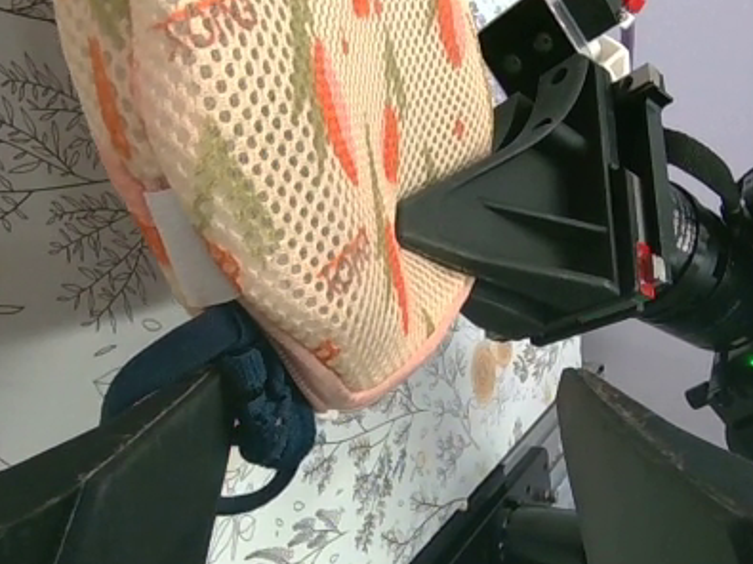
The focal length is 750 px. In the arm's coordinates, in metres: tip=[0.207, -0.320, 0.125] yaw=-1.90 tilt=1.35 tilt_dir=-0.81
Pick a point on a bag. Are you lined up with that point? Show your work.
Bag: at (273, 58)
Spot straight below the gripper: (295, 386)
Offset right in the picture: about -0.033 m
Offset up in the picture: about 0.056 m
Picture right, in the arm's axes = (cos(yaw), sin(yaw)) = (cos(-1.90), sin(-1.90)) = (-0.323, -0.946)
Picture up, in the arm's axes = (-sin(yaw), cos(yaw)) = (0.946, -0.323)
Move = offset right * picture right + offset up * picture up = -0.033 * (-0.323, -0.946) + 0.056 * (0.946, -0.323) = (0.064, 0.013) m
Target = tip + move = (0.207, -0.320) + (0.064, 0.013) = (0.271, -0.307) m
Length of the move = sqrt(0.064^2 + 0.013^2) = 0.065 m
Lined up (within 0.02 m)? 0.065 >= 0.02, so no
